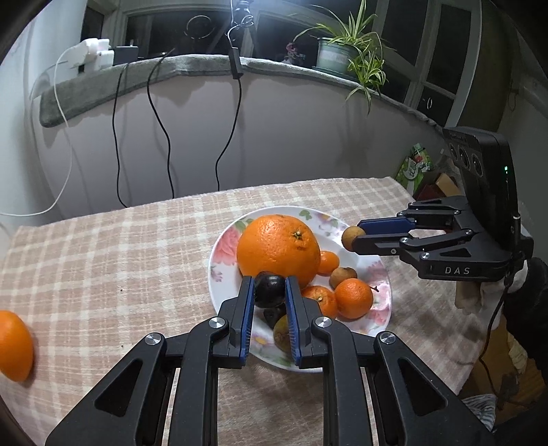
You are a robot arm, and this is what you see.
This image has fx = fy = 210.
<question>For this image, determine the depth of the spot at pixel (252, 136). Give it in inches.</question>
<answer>roughly 17.3 inches</answer>
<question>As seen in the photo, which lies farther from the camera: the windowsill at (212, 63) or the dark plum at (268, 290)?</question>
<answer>the windowsill</answer>
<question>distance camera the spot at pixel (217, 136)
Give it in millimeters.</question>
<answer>roughly 408 millimeters</answer>
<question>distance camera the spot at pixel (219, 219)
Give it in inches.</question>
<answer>roughly 10.2 inches</answer>
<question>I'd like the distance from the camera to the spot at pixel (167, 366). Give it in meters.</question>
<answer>roughly 0.061 meters</answer>
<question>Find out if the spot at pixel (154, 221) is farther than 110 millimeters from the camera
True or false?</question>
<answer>true</answer>
